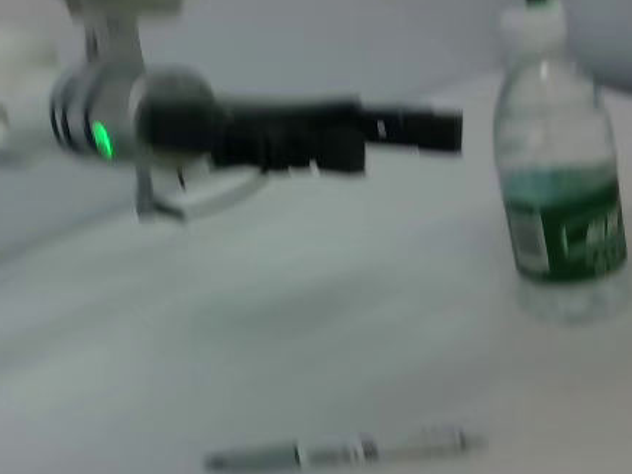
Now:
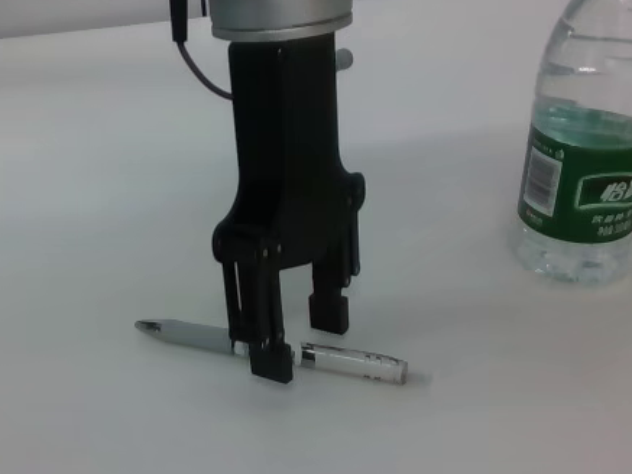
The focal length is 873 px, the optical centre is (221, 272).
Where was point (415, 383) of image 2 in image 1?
[475, 446]
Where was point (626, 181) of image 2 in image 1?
[603, 217]
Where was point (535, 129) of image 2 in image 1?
[509, 202]
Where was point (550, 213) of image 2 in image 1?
[546, 266]
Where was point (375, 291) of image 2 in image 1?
[413, 375]
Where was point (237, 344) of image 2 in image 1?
[301, 454]
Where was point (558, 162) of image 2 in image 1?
[538, 220]
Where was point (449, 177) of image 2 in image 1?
[447, 260]
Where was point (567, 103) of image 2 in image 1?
[528, 167]
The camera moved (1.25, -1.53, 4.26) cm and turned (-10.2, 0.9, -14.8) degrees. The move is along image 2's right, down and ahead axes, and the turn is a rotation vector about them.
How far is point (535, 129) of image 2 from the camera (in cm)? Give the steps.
In image 1: (509, 202)
Lens distortion: small
Without the rotation = (509, 202) rotated by (10.2, -0.9, 14.8) degrees = (529, 121)
Disparity in y = 121 - 129 = -8 px, too small to triangulate
Depth ≈ 43.7 cm
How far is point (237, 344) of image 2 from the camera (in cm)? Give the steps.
In image 1: (301, 454)
Lens distortion: small
Without the rotation = (301, 454) rotated by (10.2, -0.9, 14.8) degrees = (257, 310)
Disparity in y = 310 - 344 = -34 px
Pixels from centre = 310 - 272 = 38 px
Depth = (focal length * move down - pixels from centre * move ahead) / disparity = (873 * (-1.53) - 38 * 4.26) / (-34) = (-1335.69 - 161.88) / (-34) = -1497.57 / (-34) = 44.0 cm
